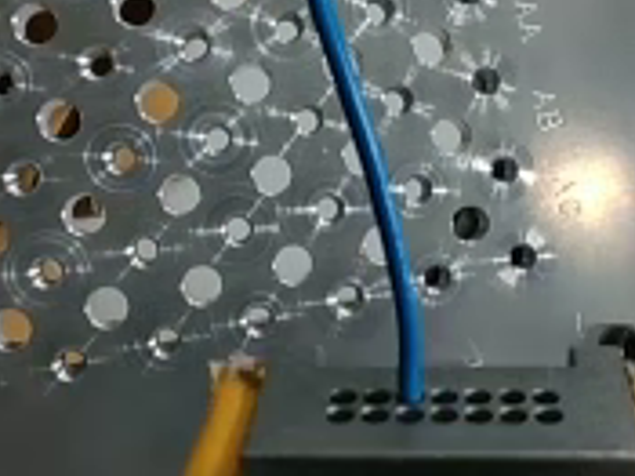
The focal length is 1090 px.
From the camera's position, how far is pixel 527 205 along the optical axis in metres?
0.24

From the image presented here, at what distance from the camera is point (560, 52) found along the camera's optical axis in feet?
0.78

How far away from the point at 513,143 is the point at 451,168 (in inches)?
0.59

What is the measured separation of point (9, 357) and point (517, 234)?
0.365 ft

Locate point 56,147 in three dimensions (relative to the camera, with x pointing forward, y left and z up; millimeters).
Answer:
(233, 54, 19)

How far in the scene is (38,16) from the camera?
23.5 centimetres

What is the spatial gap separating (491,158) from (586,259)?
0.03m

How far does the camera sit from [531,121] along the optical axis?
0.24m

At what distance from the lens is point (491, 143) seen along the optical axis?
238mm

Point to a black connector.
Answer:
(448, 430)

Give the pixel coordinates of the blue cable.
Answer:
(346, 96)

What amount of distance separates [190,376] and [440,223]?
63 millimetres

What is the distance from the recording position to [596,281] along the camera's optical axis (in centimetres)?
24.1

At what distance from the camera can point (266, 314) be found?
23.7 centimetres

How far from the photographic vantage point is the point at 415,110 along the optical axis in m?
0.24

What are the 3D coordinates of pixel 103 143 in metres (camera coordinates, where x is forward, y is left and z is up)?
(0.233, 0.044, 0.020)
